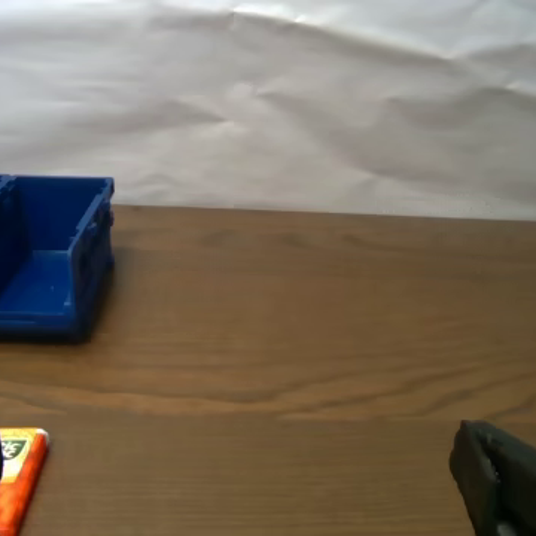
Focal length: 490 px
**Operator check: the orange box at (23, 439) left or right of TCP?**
left

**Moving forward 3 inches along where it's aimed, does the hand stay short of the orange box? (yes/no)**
yes

